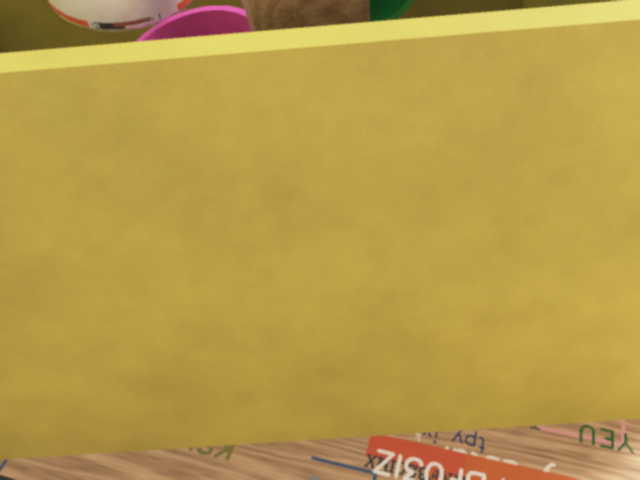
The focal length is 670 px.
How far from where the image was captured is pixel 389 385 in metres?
0.301

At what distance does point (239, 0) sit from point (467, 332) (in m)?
0.309

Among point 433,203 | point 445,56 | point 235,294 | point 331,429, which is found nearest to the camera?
point 445,56

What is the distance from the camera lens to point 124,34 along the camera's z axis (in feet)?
1.602

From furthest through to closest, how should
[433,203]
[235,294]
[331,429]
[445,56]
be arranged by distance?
[331,429], [235,294], [433,203], [445,56]

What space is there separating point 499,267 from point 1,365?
0.206m

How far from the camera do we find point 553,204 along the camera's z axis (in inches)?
8.72

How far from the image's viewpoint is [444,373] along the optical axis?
0.969 ft

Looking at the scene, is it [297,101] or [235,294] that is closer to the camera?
[297,101]

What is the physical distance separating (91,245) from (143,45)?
0.077m

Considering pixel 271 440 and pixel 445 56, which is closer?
pixel 445 56

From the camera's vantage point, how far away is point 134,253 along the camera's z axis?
0.763 ft

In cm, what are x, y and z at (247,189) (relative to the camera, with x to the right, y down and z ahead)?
(-2.3, -1.6, 21.2)

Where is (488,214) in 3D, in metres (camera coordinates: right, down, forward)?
(0.056, -0.009, 0.224)

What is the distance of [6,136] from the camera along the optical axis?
194 mm

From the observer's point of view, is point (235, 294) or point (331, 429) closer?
point (235, 294)

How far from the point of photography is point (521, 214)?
0.736 ft

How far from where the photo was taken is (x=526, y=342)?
11.02 inches

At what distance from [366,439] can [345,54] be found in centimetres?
21.7

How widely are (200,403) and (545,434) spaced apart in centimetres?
16.8

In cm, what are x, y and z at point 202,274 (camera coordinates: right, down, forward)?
(-4.2, 1.2, 24.2)

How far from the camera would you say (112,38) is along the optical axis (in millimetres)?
490

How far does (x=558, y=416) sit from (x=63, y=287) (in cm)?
23.6
